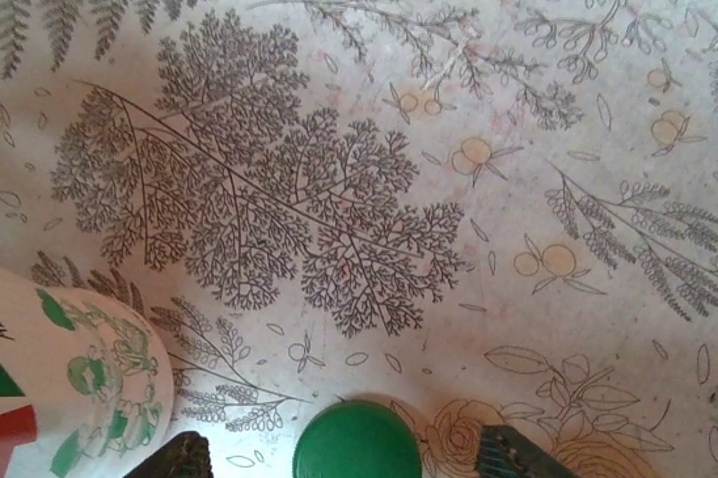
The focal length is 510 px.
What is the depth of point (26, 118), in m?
0.194
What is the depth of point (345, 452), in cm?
15.8
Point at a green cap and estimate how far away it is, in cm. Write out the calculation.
Location: (357, 466)
Edges: (292, 468), (421, 468)
Span in the image = 421 - 292 = 129 px
Physical span: about 4.0 cm
Depth = focal length * physical span / span in the image = 510 * 4.0 / 129 = 15.8 cm
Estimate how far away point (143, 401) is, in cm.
14.3
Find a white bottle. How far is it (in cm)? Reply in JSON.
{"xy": [18, 410], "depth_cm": 9.1}
